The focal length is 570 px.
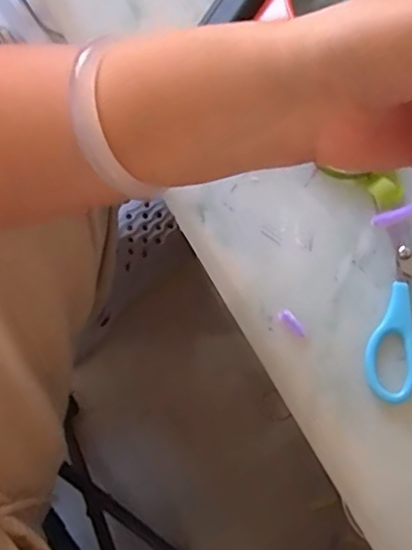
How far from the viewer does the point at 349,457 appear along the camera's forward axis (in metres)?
0.312

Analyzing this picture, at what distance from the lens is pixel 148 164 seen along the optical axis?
241 millimetres

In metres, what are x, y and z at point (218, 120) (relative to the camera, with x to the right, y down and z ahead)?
(0.006, -0.060, 0.220)

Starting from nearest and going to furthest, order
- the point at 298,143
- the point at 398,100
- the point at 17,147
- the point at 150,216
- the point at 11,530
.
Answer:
the point at 398,100 < the point at 298,143 < the point at 17,147 < the point at 11,530 < the point at 150,216

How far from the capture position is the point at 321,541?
713 millimetres

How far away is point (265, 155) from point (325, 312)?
0.124 metres

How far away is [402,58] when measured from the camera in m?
0.179

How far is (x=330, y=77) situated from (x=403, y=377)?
0.591ft

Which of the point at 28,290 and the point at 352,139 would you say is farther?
the point at 28,290

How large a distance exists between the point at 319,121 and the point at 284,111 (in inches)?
0.54

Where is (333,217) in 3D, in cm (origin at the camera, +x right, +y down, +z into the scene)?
(7.7, -3.5, 33.2)

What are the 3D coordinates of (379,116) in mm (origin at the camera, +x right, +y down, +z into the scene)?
(63, -58, 198)

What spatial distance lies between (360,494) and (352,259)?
12.9 centimetres

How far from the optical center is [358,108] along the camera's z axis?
0.196m

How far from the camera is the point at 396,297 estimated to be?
0.314 m

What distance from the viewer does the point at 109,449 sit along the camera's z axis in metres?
0.770

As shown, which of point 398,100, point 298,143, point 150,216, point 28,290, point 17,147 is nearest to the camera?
point 398,100

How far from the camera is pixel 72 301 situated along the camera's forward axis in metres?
0.440

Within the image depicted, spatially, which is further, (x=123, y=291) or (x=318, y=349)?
(x=123, y=291)

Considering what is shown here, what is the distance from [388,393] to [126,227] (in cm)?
48.5

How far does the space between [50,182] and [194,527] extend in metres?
0.619

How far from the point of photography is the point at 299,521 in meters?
0.731
